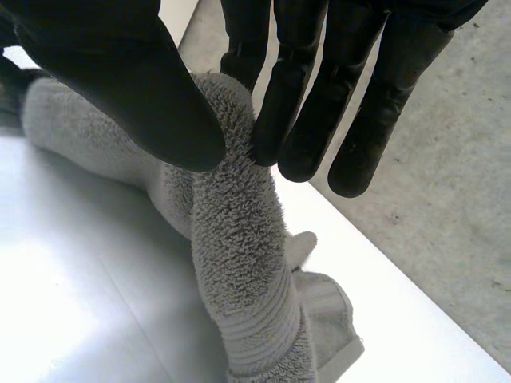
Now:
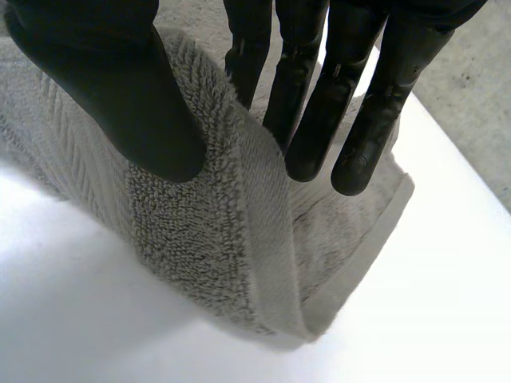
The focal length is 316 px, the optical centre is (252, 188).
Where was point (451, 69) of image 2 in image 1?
[382, 210]
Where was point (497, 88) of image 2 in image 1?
[420, 225]
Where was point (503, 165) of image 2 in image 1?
[442, 286]
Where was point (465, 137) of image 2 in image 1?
[407, 264]
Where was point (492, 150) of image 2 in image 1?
[430, 273]
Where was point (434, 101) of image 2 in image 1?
[376, 235]
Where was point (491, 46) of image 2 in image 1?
[406, 194]
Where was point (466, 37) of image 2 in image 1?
[387, 187]
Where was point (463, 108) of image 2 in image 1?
[399, 241]
